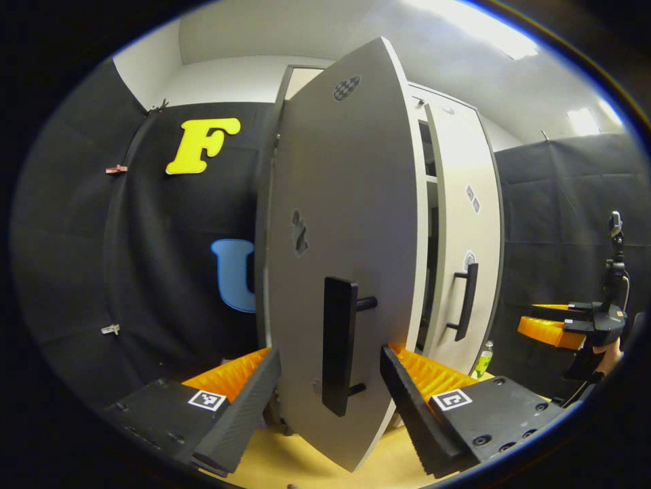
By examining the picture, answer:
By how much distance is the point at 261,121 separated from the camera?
2.639 ft

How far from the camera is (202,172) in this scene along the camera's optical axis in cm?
71.5

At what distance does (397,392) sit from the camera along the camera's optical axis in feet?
0.30

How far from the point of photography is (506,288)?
1.11m

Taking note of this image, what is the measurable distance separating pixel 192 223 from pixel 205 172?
233mm

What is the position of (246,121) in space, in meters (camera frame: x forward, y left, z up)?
(0.779, 0.356, 0.625)

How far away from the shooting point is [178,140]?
66.0cm

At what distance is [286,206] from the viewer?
294 mm

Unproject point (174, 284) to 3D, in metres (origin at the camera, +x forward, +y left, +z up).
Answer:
(0.665, 0.572, -0.169)

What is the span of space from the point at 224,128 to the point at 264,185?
702 mm

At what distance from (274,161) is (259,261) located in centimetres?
19.0

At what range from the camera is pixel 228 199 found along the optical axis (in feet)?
2.49

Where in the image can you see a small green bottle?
(485,358)

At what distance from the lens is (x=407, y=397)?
0.07 meters

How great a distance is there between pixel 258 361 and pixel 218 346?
0.81 meters

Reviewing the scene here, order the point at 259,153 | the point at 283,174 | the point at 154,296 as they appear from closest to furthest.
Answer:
the point at 283,174, the point at 154,296, the point at 259,153

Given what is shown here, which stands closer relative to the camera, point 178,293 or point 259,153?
point 178,293

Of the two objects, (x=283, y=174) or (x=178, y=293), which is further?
(x=178, y=293)
